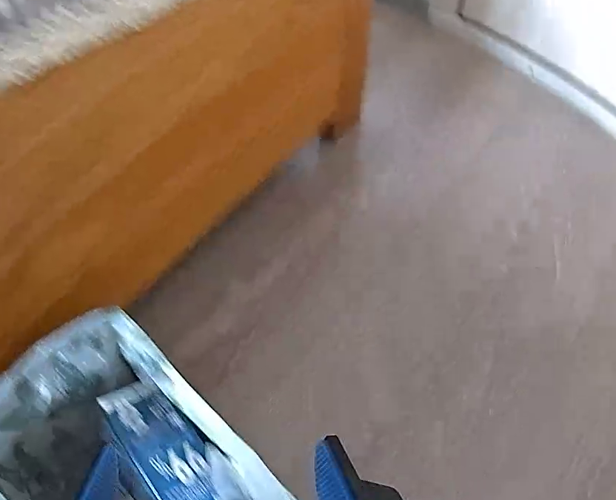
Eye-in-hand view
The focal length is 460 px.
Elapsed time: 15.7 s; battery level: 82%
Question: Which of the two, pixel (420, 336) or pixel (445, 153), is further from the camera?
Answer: pixel (445, 153)

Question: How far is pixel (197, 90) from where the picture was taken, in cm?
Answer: 40.1

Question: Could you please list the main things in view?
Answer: Wooden furniture, floor, patterned bag or bin, blue packet, gripper tips

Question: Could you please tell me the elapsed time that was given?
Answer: The elapsed time given was 15.7 s.

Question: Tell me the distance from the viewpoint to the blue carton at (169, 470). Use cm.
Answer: 30.8

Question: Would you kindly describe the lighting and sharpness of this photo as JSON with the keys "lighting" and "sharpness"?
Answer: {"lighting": "fairly bright", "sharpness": "blurry"}

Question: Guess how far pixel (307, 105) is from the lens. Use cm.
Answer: 59.1

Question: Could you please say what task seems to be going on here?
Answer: The gripper seems to be putting a blue packet into an open container or taking it out, though a single photo doesn't show which.

